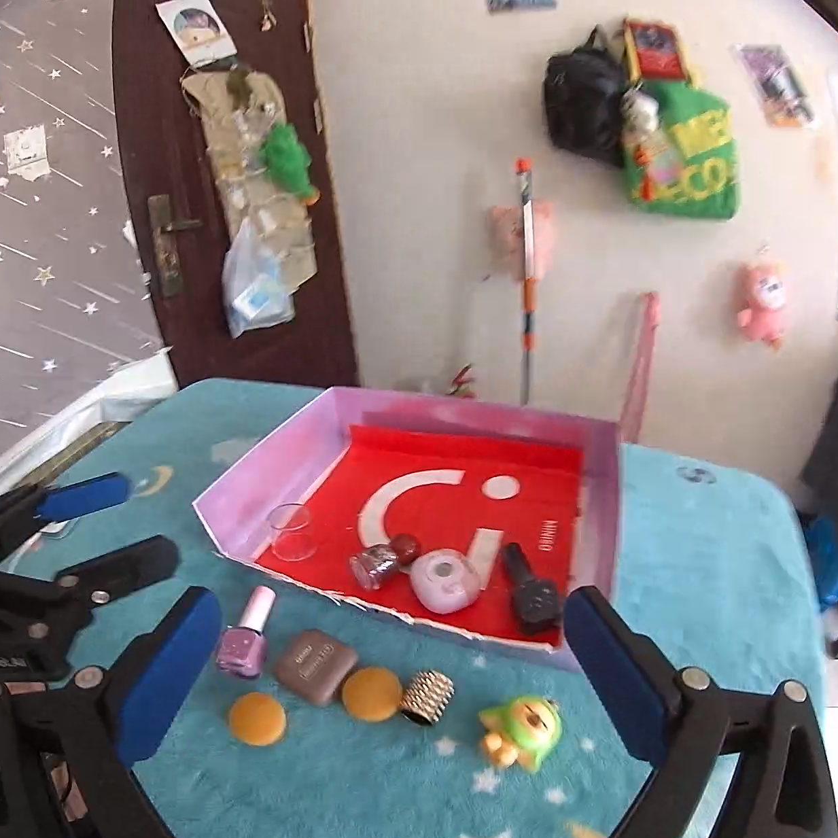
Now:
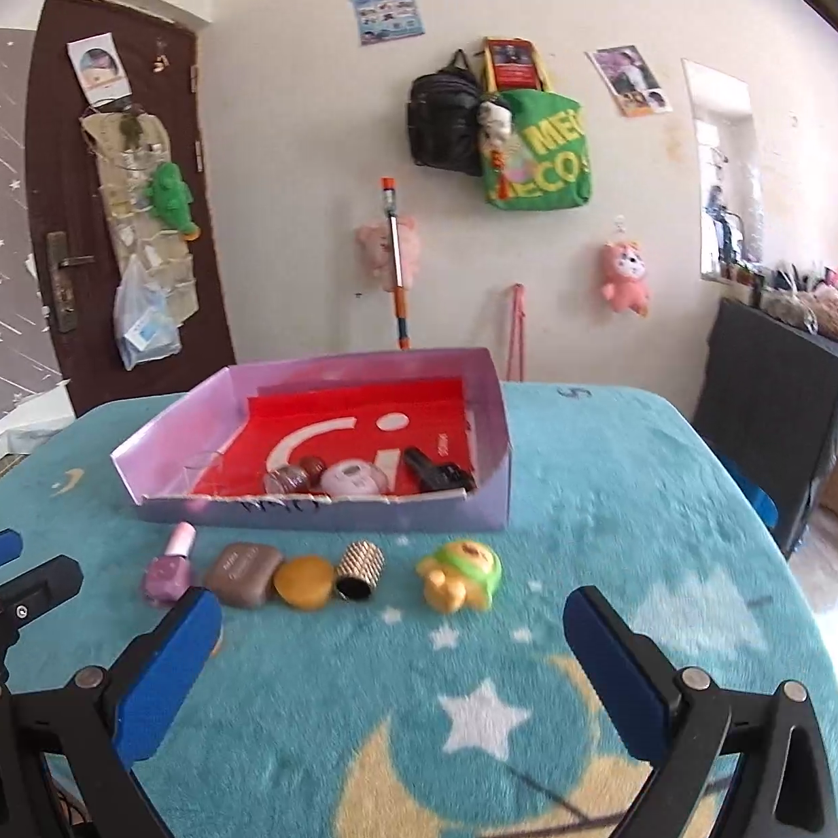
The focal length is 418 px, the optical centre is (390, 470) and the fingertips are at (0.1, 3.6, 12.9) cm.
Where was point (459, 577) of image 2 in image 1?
[514, 746]
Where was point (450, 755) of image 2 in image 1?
out of view
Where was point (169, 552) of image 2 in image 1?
[244, 622]
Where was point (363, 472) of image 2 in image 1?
[455, 575]
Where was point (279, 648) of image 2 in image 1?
[335, 753]
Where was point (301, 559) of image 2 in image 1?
[373, 669]
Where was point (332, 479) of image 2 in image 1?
[422, 575]
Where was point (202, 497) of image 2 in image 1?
[283, 576]
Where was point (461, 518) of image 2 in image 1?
[541, 659]
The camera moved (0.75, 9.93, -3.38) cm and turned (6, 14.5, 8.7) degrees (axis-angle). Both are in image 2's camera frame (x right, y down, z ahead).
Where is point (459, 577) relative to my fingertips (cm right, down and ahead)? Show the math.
Same point in image 1: (514, 746)
Lens distortion: too large to triangulate
Depth ≈ 20.7 cm
Right of the camera ≈ 3.5 cm
Down from the camera ≈ 5.5 cm
Offset = (right, down, depth) - fingertips = (3.5, 5.5, 20.7) - (0.1, 3.6, 12.9) = (3.4, 1.9, 7.8) cm
Would closing now pinch that exact spot? no
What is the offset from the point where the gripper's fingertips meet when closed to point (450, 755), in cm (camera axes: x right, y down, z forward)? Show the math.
Same point in image 1: out of view, so can't triangulate
Depth ≈ 15.1 cm
Right of the camera ≈ 2.6 cm
Down from the camera ≈ 12.5 cm
Offset = (right, down, depth) - fingertips = (2.6, 12.5, 15.1) - (0.1, 3.6, 12.9) = (2.5, 8.9, 2.2) cm
Would closing now pinch that exact spot? no
